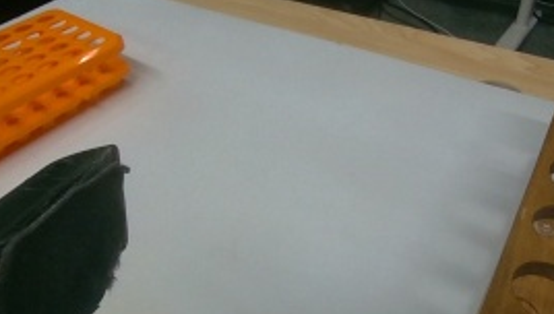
Query: From the camera's point of view, is the surface at (141, 224) more than 0.63 m away?
Result: nope
Query: Say the depth of the wooden rack located at (552, 284).
Result: 0.150 m
Query: Does the surface at (524, 135) sit beyond the 0.7 m mark from the camera?
Result: nope
Query: Is the surface at (48, 306) at less than 0.03 m from the camera?
Result: nope
